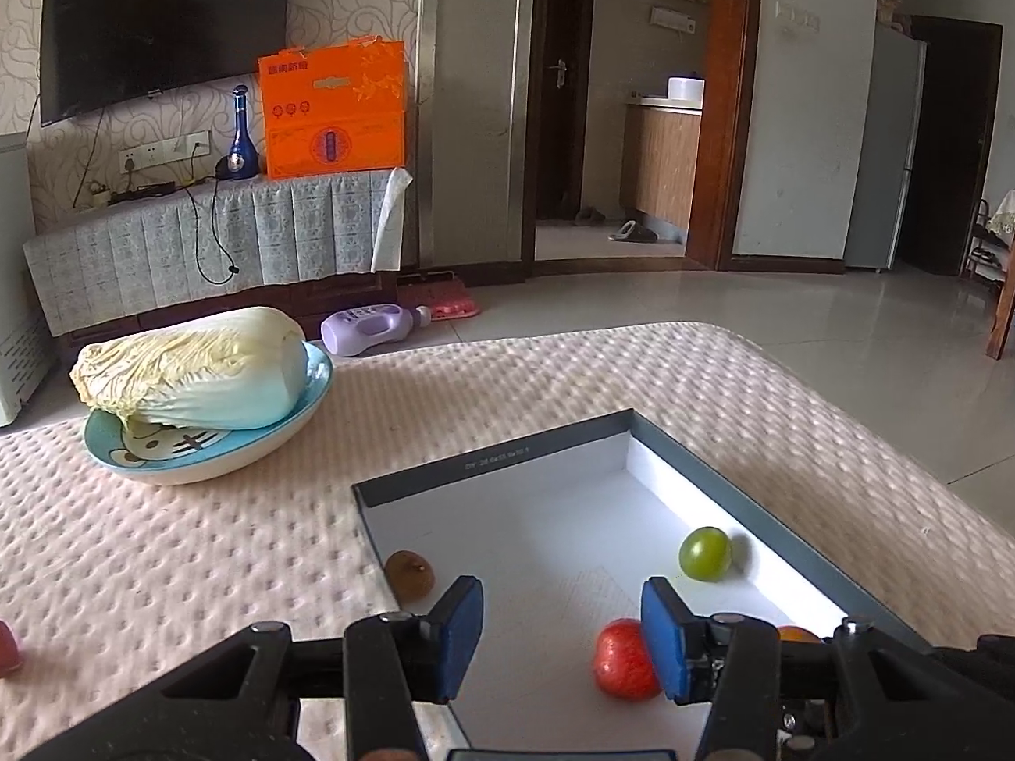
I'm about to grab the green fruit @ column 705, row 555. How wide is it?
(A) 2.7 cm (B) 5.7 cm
A

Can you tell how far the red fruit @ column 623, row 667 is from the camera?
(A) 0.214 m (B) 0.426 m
A

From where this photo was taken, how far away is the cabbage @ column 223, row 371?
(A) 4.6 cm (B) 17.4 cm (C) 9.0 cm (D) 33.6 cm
D

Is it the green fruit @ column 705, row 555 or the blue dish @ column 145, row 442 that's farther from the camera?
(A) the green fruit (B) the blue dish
B

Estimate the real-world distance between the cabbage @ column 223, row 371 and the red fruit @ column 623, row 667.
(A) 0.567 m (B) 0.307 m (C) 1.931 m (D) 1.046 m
B

